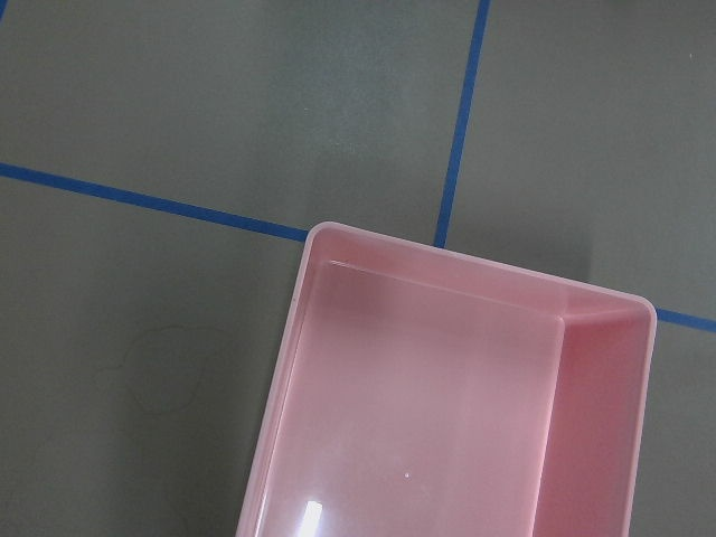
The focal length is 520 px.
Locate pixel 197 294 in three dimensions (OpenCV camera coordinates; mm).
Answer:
(-131, 23, 419)

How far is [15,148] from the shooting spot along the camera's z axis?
1.362 ft

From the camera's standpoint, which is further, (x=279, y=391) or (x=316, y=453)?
(x=316, y=453)

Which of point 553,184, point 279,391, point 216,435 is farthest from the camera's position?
point 553,184

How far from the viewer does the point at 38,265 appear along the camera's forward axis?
407mm

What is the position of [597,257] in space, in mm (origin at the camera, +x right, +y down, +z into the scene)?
(214, -8, 463)

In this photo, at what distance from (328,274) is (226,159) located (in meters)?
0.129

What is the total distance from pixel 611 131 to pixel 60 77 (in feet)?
1.589

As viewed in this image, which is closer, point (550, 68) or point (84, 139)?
point (84, 139)

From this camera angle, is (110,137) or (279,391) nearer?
(279,391)

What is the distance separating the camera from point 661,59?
0.495m

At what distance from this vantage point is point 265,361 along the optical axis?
16.48 inches

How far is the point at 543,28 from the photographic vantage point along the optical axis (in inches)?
19.06

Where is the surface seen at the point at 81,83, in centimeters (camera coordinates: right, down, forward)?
(-23.0, -15.2, 42.7)

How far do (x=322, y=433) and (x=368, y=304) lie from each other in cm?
11.0

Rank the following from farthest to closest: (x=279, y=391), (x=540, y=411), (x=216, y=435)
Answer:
(x=540, y=411) → (x=216, y=435) → (x=279, y=391)

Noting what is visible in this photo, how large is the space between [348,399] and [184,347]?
5.45 inches

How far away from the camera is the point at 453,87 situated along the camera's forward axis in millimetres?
466

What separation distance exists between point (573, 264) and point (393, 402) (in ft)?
0.659

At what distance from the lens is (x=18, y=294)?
0.403m

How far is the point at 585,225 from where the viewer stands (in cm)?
46.5

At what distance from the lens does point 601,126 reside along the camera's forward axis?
0.479m
